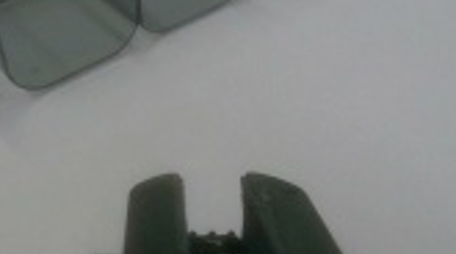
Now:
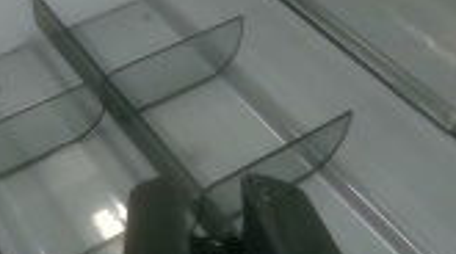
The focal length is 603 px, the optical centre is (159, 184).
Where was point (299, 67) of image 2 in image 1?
out of view
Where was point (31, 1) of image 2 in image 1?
out of view
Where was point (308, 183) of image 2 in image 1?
out of view
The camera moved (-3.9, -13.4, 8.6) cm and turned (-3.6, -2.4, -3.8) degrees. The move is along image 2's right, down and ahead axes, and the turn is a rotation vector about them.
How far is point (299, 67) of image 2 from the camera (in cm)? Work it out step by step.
Match in image 1: out of view, so can't triangulate
Depth by eye ≈ 22.0 cm
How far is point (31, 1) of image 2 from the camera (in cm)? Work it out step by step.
Match in image 1: out of view, so can't triangulate
Depth by eye ≈ 24.7 cm
